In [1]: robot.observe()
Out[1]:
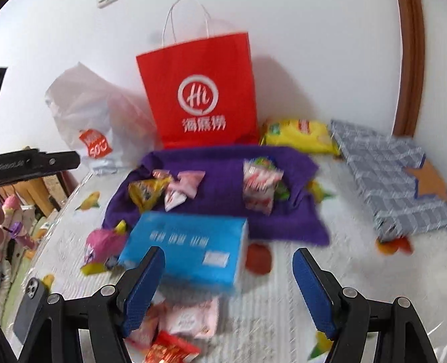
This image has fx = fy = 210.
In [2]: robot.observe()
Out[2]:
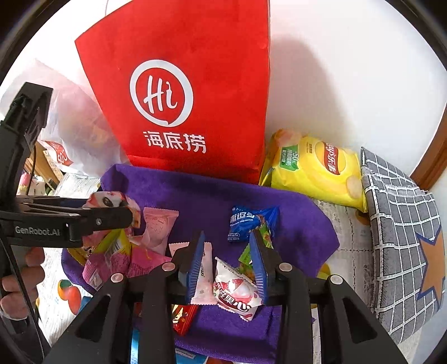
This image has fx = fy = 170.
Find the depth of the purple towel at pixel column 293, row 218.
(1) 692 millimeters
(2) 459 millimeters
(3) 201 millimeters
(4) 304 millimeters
(3) 201 millimeters
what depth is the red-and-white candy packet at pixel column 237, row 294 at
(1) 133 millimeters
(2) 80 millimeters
(1) 133 millimeters
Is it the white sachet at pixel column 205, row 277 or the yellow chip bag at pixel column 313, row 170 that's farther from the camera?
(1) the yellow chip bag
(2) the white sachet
(1) the yellow chip bag
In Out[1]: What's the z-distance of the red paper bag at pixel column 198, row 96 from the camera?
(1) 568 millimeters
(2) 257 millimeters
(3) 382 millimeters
(3) 382 millimeters
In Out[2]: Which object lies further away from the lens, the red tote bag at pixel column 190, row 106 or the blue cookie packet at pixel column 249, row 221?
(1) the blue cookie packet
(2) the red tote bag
(1) the blue cookie packet
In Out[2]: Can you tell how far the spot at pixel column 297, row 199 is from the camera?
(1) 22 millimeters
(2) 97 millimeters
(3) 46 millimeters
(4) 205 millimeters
(4) 205 millimeters
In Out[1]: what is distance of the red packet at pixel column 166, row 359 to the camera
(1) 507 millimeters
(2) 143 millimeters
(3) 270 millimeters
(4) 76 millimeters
(2) 143 millimeters
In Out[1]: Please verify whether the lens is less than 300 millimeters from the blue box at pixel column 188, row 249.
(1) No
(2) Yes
(2) Yes
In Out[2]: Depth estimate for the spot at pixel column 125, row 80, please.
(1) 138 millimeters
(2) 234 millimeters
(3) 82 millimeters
(1) 138 millimeters
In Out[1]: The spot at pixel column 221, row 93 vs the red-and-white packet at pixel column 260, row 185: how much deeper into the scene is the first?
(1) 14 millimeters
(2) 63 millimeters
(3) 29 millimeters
(2) 63 millimeters
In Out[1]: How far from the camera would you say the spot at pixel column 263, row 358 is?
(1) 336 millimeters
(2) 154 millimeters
(2) 154 millimeters
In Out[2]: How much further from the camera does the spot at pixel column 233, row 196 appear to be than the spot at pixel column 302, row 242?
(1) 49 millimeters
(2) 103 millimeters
(1) 49 millimeters
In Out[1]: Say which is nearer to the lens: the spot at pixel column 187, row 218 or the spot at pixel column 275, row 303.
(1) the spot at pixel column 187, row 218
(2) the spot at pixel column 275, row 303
(2) the spot at pixel column 275, row 303
